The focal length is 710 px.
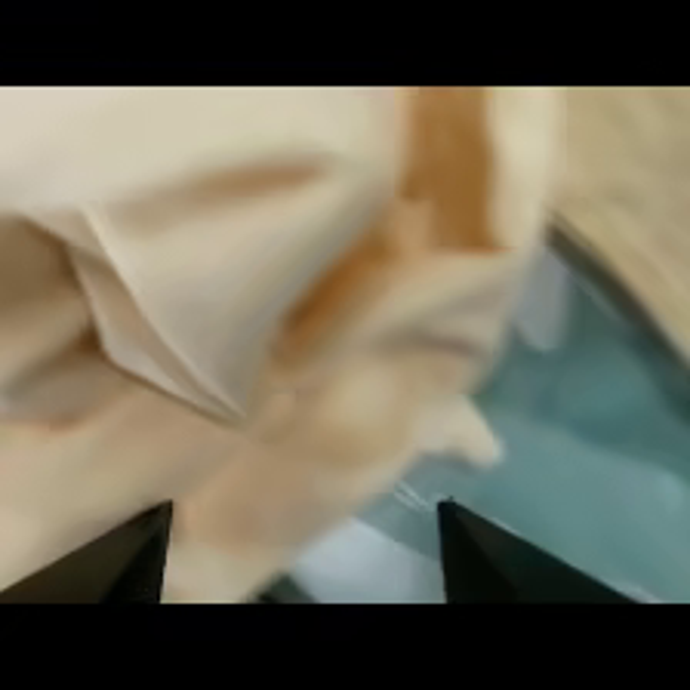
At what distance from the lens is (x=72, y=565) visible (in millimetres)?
147

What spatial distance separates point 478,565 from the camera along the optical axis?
164 mm

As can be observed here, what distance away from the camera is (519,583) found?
14.4 centimetres

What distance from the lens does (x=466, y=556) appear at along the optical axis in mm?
172

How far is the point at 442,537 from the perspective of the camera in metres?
0.192

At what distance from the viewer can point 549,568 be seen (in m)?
0.148

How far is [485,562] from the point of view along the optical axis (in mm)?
160

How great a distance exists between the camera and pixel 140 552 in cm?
16.3

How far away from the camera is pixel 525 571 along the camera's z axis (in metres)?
0.147
